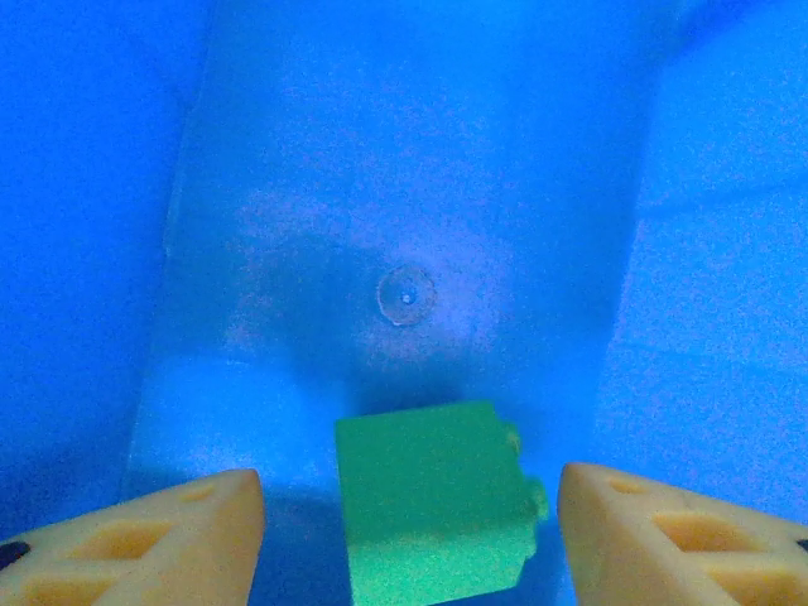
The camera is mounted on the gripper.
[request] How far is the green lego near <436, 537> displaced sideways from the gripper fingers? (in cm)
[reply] 0.5 cm right
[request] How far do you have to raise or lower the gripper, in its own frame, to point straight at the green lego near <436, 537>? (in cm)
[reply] 0.8 cm down
